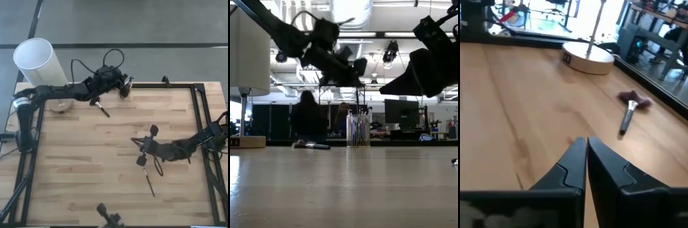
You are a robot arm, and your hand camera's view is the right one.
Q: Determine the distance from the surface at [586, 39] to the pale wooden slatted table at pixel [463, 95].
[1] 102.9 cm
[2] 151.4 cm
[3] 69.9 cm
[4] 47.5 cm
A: [4] 47.5 cm
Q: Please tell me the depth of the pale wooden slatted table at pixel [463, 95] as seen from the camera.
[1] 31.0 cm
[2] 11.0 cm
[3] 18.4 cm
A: [1] 31.0 cm
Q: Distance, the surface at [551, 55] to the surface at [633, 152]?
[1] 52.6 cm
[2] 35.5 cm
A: [2] 35.5 cm
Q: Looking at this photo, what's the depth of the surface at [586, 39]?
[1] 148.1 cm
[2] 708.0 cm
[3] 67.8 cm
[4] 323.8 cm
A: [3] 67.8 cm
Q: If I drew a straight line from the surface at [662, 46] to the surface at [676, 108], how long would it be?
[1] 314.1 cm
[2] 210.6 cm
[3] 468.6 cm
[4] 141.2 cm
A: [1] 314.1 cm
